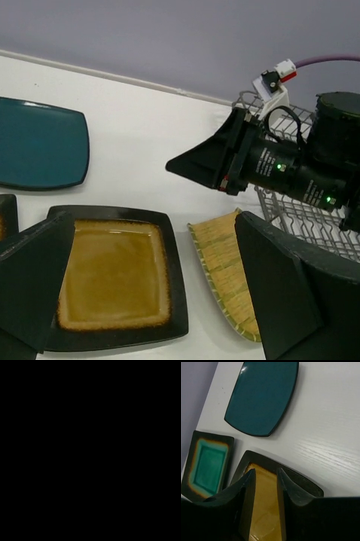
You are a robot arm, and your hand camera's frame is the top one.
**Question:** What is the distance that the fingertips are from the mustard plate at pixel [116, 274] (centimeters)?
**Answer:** 29.8

